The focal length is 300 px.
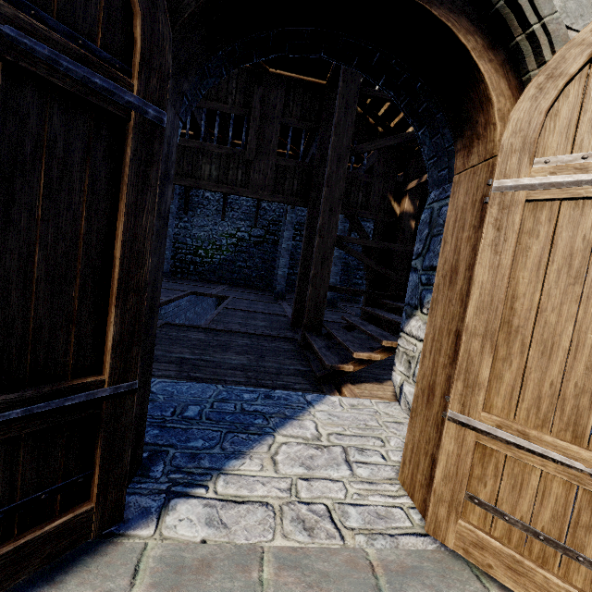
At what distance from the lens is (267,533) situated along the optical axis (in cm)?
153

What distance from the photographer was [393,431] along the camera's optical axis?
2801 mm

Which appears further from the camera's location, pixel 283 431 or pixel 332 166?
pixel 332 166

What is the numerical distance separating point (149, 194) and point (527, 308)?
172 centimetres

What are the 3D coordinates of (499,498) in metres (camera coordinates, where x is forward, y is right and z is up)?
(1.38, 0.95, -0.94)

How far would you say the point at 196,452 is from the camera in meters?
2.08

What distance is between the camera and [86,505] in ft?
4.05

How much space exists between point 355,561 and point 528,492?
0.86 metres

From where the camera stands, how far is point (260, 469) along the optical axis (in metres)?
2.00

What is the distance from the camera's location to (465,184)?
5.73 ft

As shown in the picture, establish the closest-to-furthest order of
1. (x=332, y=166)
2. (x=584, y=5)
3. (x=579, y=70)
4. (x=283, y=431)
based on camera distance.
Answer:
(x=579, y=70)
(x=584, y=5)
(x=283, y=431)
(x=332, y=166)

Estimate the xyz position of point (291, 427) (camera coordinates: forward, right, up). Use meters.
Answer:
(2.60, -0.04, -1.16)

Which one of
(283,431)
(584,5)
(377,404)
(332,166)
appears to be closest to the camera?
(584,5)

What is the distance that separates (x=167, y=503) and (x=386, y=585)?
116 centimetres

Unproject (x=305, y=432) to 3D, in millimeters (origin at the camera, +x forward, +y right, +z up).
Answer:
(2555, 84, -1178)

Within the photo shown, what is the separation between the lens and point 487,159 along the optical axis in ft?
5.22

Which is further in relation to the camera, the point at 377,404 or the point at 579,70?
the point at 377,404

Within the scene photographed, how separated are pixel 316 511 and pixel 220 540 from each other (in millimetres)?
562

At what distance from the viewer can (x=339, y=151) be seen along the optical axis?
5230 millimetres

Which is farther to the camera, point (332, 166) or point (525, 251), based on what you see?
point (332, 166)

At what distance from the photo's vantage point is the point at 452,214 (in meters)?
1.83

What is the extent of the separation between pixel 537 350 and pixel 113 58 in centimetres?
206

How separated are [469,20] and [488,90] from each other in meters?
0.33
